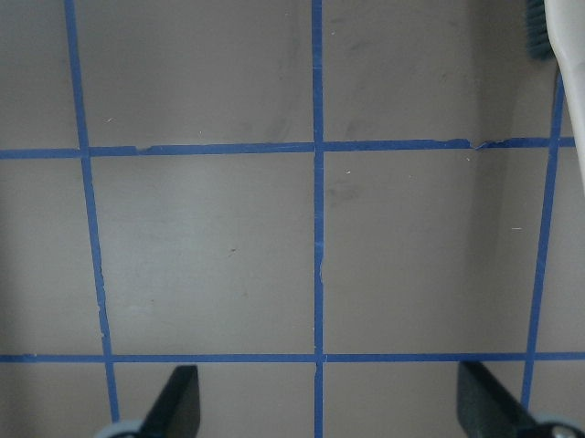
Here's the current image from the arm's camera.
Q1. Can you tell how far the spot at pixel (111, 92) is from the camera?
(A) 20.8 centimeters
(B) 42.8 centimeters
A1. B

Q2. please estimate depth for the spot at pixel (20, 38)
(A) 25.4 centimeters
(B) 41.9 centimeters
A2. B

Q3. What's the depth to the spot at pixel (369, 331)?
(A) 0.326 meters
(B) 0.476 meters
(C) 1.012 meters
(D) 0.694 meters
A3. B

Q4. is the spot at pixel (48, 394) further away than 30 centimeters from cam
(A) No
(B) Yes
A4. B

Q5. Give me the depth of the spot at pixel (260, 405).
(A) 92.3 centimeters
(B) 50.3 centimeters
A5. B

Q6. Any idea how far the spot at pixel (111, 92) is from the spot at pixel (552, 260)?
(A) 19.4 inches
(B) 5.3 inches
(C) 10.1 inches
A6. A

